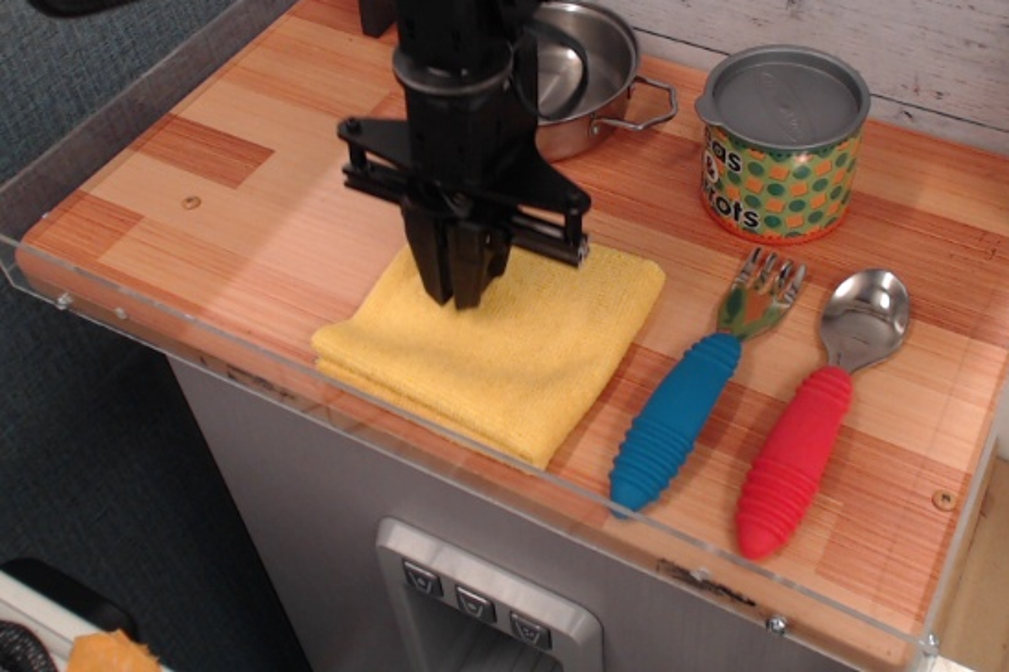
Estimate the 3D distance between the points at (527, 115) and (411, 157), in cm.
4.6
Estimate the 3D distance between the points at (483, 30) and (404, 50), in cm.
2.9
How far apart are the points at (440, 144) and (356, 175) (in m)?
0.058
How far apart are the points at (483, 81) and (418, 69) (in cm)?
2.2
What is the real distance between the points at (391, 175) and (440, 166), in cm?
3.8
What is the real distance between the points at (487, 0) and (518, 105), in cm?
5.5
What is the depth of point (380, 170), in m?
0.429
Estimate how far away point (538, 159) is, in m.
0.407
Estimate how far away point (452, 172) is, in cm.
39.6
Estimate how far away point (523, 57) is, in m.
0.396
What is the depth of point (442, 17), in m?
0.354
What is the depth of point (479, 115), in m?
0.379
